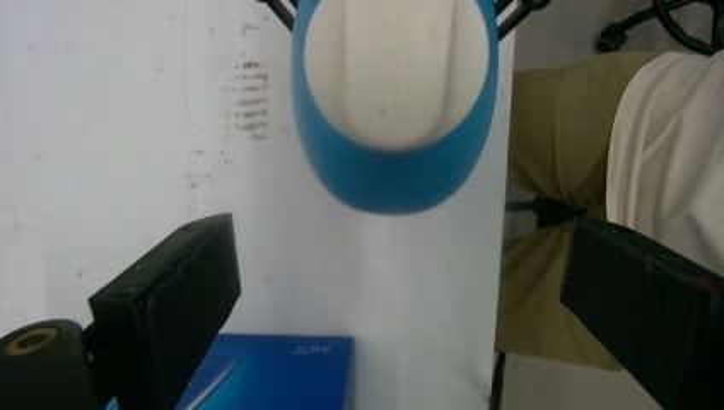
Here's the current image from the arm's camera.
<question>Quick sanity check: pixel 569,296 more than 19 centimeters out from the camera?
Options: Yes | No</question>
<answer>No</answer>
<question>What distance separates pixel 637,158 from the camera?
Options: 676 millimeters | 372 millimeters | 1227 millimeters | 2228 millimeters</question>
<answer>372 millimeters</answer>
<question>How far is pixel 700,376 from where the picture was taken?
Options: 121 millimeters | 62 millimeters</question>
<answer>62 millimeters</answer>
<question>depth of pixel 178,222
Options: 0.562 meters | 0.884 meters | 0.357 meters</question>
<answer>0.357 meters</answer>
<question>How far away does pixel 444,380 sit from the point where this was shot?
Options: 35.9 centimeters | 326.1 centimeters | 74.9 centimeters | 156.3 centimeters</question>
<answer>35.9 centimeters</answer>
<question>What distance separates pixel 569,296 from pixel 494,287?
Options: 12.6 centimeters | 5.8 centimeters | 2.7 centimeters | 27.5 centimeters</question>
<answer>27.5 centimeters</answer>
